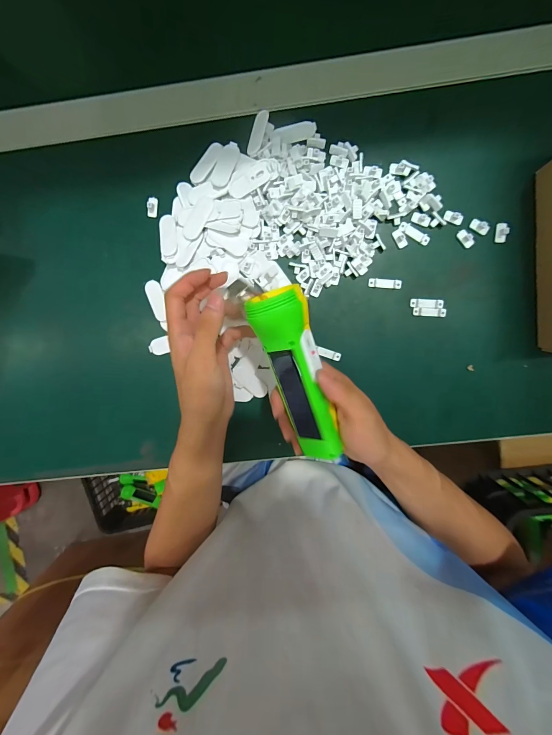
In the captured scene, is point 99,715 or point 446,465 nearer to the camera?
point 99,715

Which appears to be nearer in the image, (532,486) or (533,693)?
(533,693)

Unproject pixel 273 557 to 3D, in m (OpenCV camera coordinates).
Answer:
(-0.003, 0.188, 0.301)

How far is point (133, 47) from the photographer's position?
0.680 meters

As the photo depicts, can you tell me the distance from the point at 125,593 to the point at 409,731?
0.871 ft

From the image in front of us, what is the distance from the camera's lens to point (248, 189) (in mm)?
333

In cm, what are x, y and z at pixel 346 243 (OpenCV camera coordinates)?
(7.9, -13.9, 34.0)

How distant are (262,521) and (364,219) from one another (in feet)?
1.185

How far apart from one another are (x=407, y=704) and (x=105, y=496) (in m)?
1.270

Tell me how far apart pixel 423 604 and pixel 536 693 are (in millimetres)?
70

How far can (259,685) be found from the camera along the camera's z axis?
200mm

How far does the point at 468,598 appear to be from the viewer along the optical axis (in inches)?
9.73

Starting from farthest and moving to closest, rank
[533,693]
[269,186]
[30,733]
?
[269,186], [30,733], [533,693]

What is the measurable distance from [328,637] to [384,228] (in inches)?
15.00

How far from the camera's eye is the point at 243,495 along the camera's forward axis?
1.335 feet

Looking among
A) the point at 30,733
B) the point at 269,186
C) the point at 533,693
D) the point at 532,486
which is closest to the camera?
the point at 533,693

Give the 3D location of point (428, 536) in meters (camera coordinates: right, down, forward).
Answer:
(0.163, 0.181, 0.325)

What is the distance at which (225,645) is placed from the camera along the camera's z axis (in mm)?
230

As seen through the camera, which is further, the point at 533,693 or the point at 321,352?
the point at 321,352

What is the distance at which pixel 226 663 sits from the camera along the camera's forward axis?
0.217 meters

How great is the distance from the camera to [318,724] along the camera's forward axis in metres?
0.175

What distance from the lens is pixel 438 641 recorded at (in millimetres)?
209

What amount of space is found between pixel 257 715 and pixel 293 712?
2.2 centimetres
